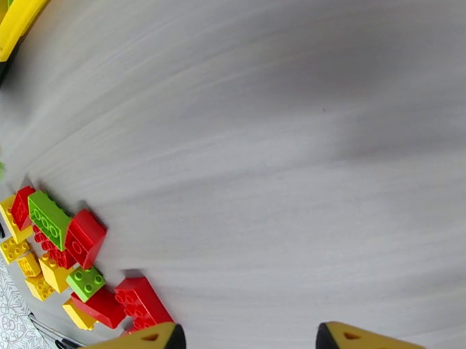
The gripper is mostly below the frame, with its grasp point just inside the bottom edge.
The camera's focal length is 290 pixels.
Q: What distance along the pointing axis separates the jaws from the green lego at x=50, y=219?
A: approx. 131 mm
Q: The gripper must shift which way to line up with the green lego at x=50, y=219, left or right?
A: left
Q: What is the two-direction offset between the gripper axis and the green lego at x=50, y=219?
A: left 200 mm / down 39 mm
